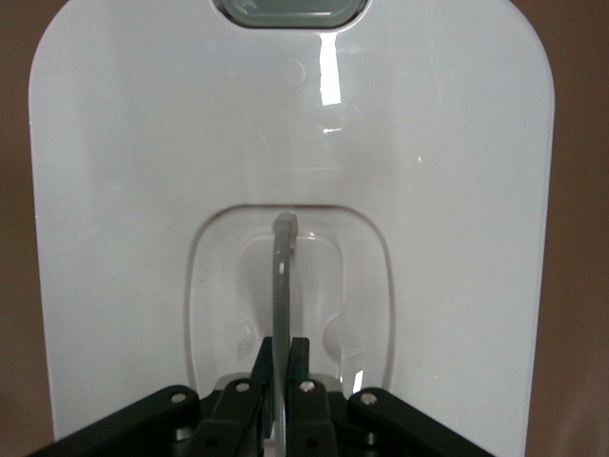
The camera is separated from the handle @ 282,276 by 5.9 inches.
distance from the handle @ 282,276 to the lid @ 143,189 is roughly 2.8 inches
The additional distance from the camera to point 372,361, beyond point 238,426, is 3.0 inches.
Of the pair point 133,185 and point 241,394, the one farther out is point 133,185.
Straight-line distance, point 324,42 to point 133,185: 4.0 inches.
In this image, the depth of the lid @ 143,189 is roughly 6.3 inches.
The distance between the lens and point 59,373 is 6.9 inches.
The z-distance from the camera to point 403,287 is 6.4 inches.
